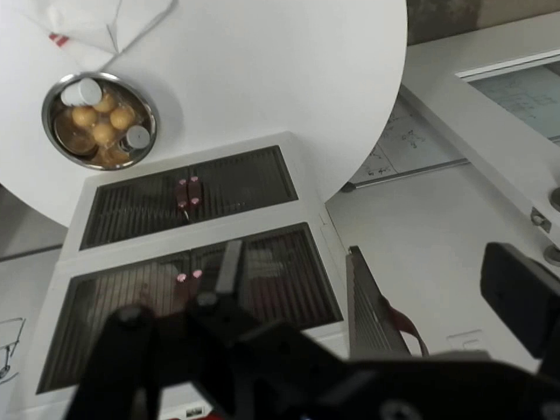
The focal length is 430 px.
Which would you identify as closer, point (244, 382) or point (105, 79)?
point (244, 382)

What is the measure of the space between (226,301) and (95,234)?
760mm

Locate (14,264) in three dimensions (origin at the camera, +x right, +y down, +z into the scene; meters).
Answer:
(-0.781, 0.161, 1.264)

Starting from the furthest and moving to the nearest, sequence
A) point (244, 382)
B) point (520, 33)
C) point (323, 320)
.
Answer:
point (520, 33) → point (323, 320) → point (244, 382)

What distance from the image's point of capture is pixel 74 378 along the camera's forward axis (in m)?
0.55

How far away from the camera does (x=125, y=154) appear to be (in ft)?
2.85

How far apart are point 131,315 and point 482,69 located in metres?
1.53

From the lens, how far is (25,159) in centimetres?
90.7

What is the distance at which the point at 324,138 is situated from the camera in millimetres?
971

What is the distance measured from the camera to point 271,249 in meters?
0.68

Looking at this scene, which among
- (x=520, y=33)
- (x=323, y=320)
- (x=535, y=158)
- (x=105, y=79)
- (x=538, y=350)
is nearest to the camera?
(x=538, y=350)

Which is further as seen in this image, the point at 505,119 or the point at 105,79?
the point at 505,119

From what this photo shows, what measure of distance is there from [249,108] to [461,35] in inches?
42.87

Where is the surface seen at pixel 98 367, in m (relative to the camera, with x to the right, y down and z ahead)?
(-0.038, 0.033, 0.091)

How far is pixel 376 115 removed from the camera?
95.3 centimetres

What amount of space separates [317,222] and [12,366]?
2.672 feet

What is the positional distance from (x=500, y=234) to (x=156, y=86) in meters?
0.85

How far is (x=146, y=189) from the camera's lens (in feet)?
2.89

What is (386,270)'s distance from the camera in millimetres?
1004

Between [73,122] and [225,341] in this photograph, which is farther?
[73,122]

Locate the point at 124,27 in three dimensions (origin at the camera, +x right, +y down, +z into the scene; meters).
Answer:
(-0.279, -0.328, 0.772)

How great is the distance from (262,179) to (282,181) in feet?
0.13

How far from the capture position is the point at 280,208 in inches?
29.56
